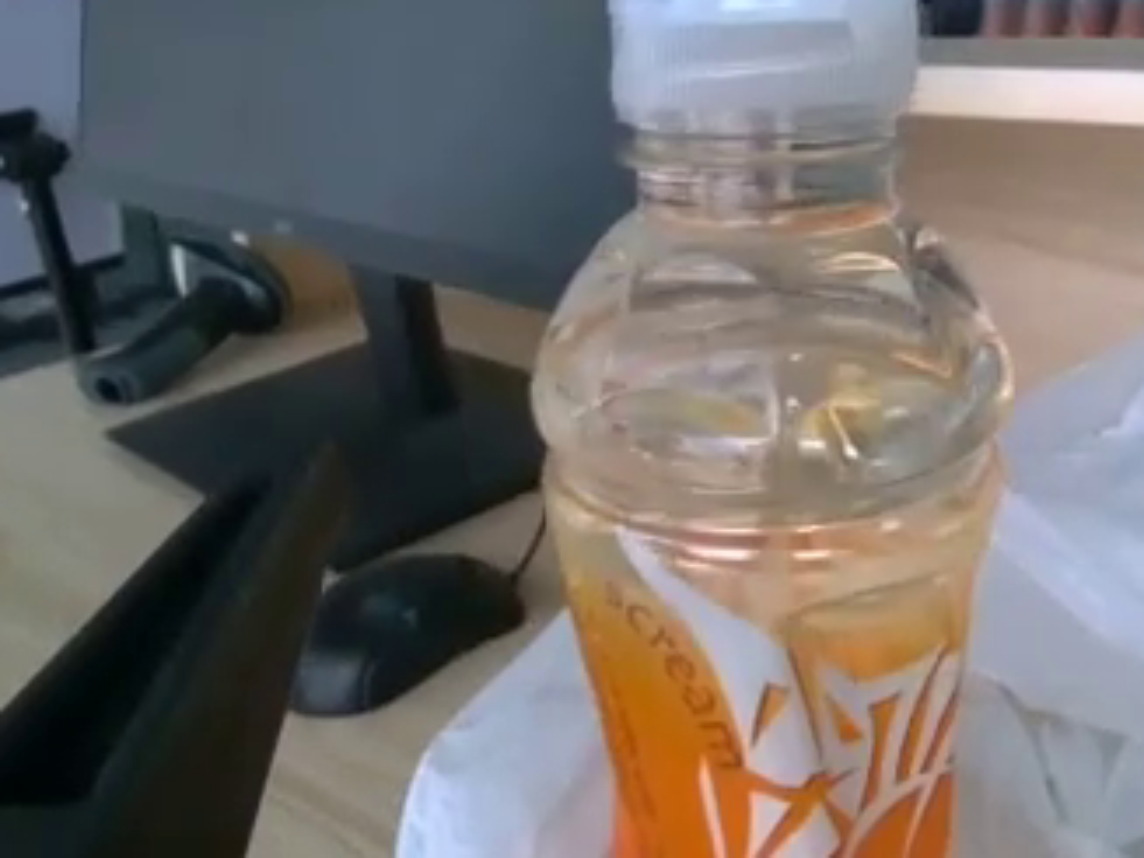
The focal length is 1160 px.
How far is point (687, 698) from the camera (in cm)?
16.1
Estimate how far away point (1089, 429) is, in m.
0.36
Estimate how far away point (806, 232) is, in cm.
14.2
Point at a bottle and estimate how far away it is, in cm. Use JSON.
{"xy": [771, 365], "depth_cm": 14.2}
